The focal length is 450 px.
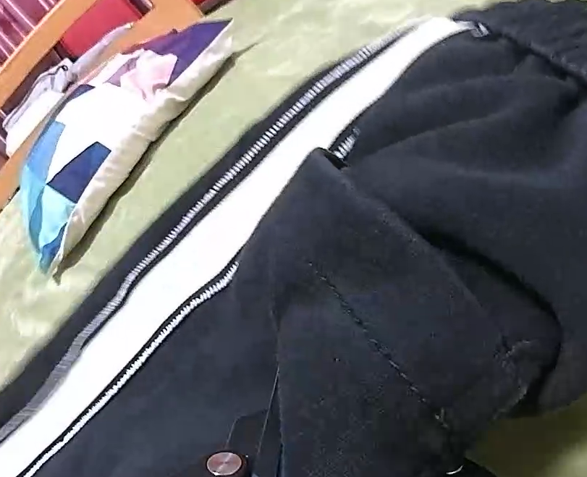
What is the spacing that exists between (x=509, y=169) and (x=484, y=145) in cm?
1.1

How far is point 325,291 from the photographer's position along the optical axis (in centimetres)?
11.6

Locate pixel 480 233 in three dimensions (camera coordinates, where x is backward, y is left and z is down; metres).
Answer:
(-0.105, -0.047, -0.002)

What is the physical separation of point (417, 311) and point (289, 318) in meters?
0.035

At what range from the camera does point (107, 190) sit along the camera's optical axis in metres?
0.454

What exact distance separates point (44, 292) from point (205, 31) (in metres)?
0.359

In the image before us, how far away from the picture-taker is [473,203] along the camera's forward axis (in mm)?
109

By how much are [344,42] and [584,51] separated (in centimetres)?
28.4

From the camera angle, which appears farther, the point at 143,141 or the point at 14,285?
the point at 14,285

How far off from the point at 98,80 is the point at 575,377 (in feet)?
2.011

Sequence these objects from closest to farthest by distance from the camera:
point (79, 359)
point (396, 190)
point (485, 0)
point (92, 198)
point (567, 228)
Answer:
point (567, 228), point (396, 190), point (79, 359), point (485, 0), point (92, 198)

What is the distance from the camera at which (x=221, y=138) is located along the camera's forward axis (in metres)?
0.393

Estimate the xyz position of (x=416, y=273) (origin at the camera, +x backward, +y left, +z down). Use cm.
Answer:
(-10.6, -3.0, 0.9)

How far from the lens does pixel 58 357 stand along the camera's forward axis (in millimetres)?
259

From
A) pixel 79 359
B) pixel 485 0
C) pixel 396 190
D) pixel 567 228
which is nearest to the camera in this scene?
pixel 567 228

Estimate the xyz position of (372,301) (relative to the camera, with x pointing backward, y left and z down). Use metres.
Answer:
(-0.108, -0.019, 0.016)

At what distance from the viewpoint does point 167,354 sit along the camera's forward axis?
0.612ft

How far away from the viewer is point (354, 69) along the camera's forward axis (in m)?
0.219

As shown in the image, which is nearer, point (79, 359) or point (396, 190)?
point (396, 190)

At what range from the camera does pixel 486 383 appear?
0.087 m

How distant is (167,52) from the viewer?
0.493 meters

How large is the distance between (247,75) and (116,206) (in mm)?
200

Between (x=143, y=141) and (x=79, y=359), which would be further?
(x=143, y=141)
